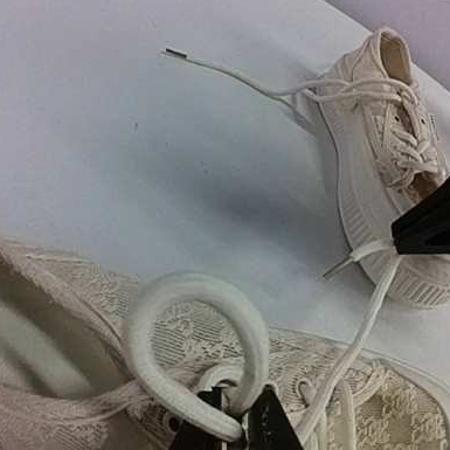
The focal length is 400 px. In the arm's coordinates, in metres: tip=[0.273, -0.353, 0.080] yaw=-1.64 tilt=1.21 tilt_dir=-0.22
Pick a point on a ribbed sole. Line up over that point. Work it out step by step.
Ribbed sole: at (428, 281)
Going straight down, the gripper lands at: (172, 437)
Error right in the picture: about 0.135 m
Error up in the picture: about 0.084 m
Picture right, in the arm's axes = (cos(yaw), sin(yaw)) = (cos(-1.64), sin(-1.64)) = (-0.069, -0.998)
Picture up, in the arm's axes = (-sin(yaw), cos(yaw)) = (0.998, -0.069)
Move = error right * picture right + error up * picture up = 0.135 * (-0.069, -0.998) + 0.084 * (0.998, -0.069) = (0.075, -0.141) m
New position = tip + move = (0.273, -0.353) + (0.075, -0.141) = (0.348, -0.494) m
Length of the move = sqrt(0.075^2 + (-0.141)^2) = 0.160 m
Lined up before moving (within 0.02 m)? 0.160 >= 0.02, so no
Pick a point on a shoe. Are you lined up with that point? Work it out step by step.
Shoe: at (392, 161)
Going straight down, the gripper lands at: (172, 437)
Error right in the picture: about 0.118 m
Error up in the picture: about 0.164 m
Picture right, in the arm's axes = (cos(yaw), sin(yaw)) = (cos(-1.64), sin(-1.64)) = (-0.069, -0.998)
Picture up, in the arm's axes = (-sin(yaw), cos(yaw)) = (0.998, -0.069)
Move = error right * picture right + error up * picture up = 0.118 * (-0.069, -0.998) + 0.164 * (0.998, -0.069) = (0.156, -0.129) m
New position = tip + move = (0.273, -0.353) + (0.156, -0.129) = (0.429, -0.482) m
Length of the move = sqrt(0.156^2 + (-0.129)^2) = 0.202 m
Lined up (within 0.02 m)? 0.202 >= 0.02, so no
